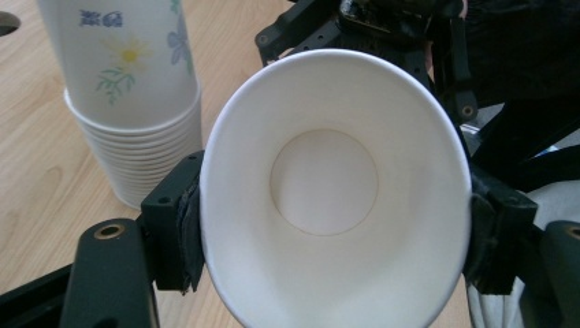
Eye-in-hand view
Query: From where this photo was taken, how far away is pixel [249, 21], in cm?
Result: 41.9 centimetres.
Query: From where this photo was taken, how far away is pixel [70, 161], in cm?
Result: 24.0 centimetres.
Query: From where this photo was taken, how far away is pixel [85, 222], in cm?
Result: 21.5 centimetres.
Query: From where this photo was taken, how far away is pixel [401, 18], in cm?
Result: 16.2 centimetres.
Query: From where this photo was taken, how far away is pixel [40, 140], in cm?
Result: 24.6 centimetres.
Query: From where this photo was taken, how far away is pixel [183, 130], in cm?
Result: 17.7 centimetres.
